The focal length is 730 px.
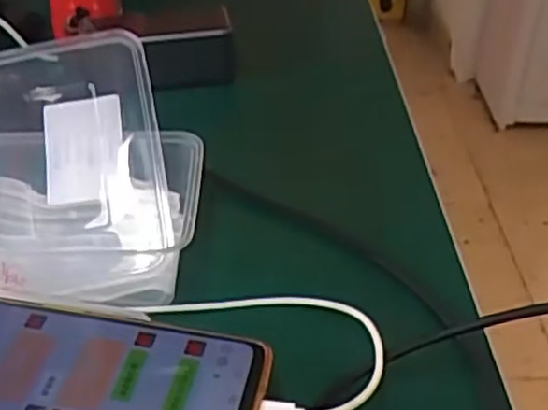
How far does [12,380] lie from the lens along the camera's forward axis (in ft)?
1.13

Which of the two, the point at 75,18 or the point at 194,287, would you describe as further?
the point at 75,18

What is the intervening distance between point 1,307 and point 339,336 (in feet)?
0.60

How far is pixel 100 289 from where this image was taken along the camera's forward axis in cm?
44.1

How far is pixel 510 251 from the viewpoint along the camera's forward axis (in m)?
1.61

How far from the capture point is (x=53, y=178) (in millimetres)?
470

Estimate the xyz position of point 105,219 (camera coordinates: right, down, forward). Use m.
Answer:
(-0.111, 0.009, 0.479)

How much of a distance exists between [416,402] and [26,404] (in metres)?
0.20

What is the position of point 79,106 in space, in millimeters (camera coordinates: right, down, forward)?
(-130, -67, 489)

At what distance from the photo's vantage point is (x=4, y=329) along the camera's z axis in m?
0.37

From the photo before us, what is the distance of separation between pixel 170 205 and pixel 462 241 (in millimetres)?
1227

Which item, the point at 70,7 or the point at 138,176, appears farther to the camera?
the point at 70,7

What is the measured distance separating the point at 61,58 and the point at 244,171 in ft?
0.93

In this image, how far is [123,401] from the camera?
337 millimetres

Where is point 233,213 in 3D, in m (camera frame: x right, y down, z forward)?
(-0.028, 0.006, 0.506)

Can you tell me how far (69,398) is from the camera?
0.34 meters

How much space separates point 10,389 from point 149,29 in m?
0.39

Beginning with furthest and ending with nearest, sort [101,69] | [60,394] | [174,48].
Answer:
1. [174,48]
2. [101,69]
3. [60,394]

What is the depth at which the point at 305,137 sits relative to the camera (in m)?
0.73

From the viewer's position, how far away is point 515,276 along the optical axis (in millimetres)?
1565

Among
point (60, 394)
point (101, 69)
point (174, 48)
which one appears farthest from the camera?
point (174, 48)

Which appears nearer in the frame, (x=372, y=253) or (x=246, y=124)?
(x=372, y=253)

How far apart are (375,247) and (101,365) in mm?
214
